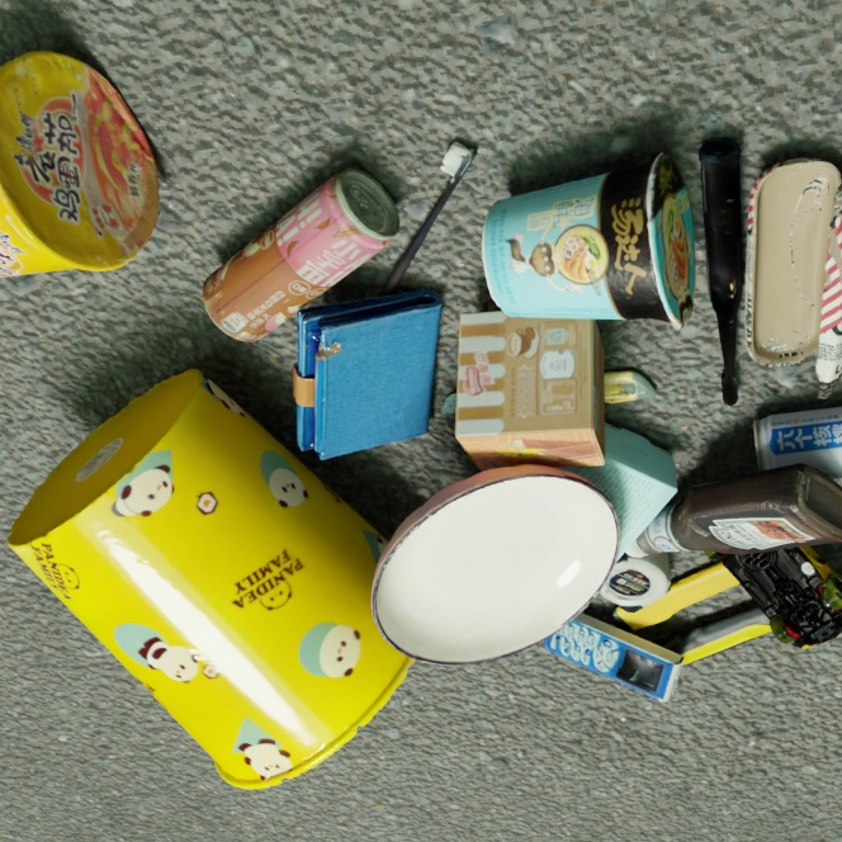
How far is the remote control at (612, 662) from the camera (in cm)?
104.1
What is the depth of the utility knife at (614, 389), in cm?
89.0
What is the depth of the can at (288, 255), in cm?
80.1
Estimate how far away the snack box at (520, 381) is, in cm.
82.0
